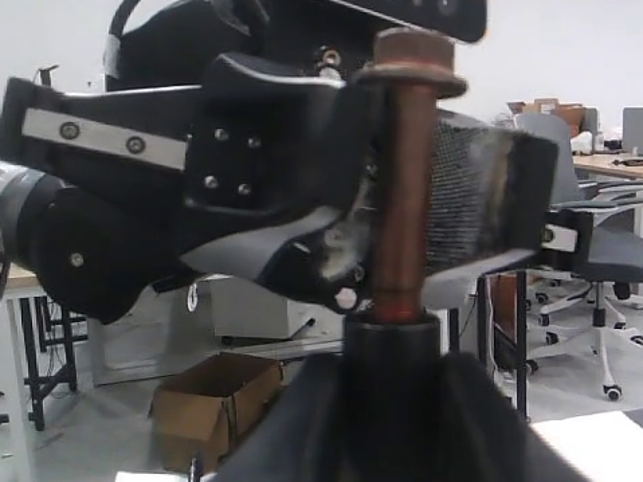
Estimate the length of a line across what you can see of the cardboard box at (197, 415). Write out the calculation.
True size ≈ 42.8 cm
Opposite edges: (161, 454), (252, 357)
Size in pixels = √((252 - 161)² + (454 - 357)²) = 133 px
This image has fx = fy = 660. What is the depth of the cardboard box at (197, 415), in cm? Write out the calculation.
Distance = focal length · true size / size in pixels = 660 · 42.8 / 133 = 212.4 cm
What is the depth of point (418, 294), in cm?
11.3
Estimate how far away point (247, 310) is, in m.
3.08
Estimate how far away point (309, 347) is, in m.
3.04
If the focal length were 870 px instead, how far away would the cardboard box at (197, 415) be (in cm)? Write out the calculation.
Distance = focal length · true size / size in pixels = 870 · 42.8 / 133 = 280.0 cm
